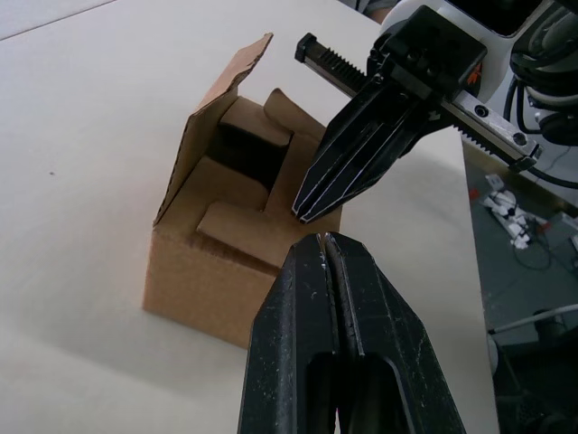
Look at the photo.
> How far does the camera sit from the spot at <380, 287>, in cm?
about 6.8 cm
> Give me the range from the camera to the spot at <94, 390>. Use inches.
about 4.9 in
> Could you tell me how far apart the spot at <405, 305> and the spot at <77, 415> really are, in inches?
about 4.7 in
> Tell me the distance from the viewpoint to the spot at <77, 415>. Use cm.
about 11.9 cm
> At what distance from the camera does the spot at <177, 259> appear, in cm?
about 12.6 cm
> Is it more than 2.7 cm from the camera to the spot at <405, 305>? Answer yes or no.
yes
